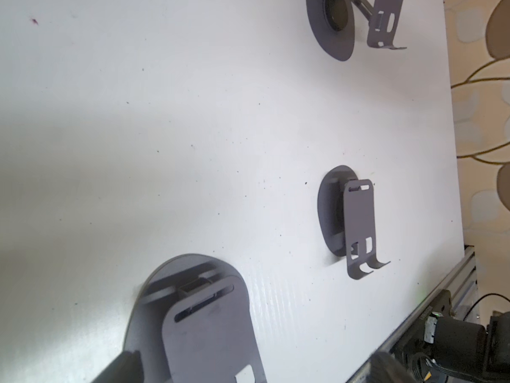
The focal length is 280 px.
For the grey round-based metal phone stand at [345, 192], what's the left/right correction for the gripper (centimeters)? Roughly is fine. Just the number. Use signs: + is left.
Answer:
-8
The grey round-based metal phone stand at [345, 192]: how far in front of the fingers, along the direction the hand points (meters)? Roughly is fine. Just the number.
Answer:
0.17
